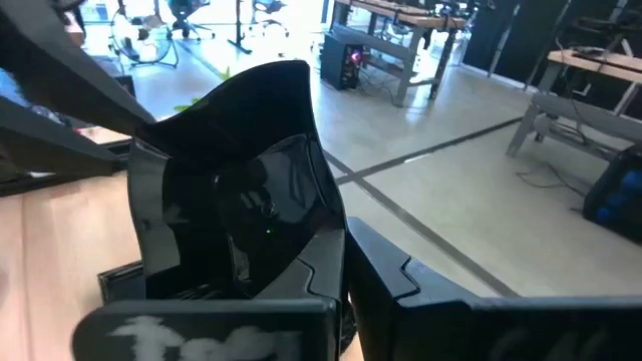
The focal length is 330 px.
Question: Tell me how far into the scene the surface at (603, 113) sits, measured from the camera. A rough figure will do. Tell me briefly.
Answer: Roughly 217 centimeters from the viewpoint.

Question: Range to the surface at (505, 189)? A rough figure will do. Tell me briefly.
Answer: 229 centimeters from the camera.

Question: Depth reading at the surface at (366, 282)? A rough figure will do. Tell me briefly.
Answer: It's 8 centimeters away.

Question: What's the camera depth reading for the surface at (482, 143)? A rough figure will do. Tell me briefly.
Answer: I'd say 285 centimeters.

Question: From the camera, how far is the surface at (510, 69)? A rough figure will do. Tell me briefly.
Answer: 432 centimeters, roughly.

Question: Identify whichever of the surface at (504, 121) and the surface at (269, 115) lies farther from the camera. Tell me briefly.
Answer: Probably the surface at (504, 121).

